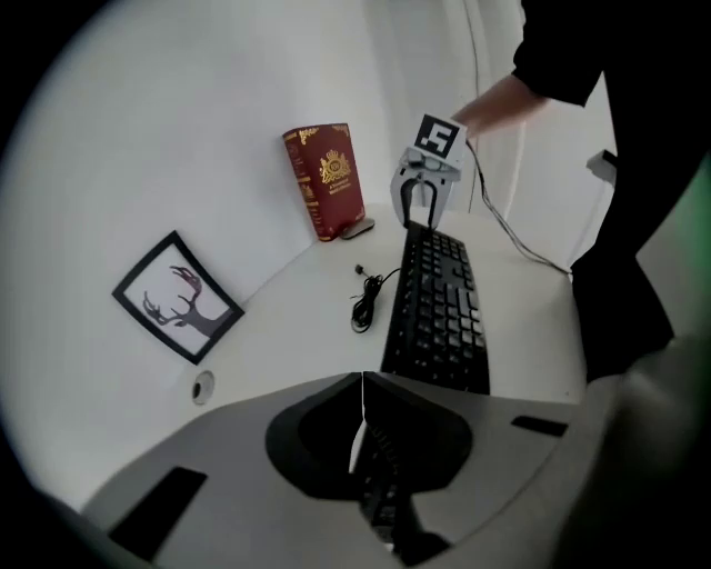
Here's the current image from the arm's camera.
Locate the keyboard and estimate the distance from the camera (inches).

(439, 311), 7.4 inches

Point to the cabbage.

no cabbage visible

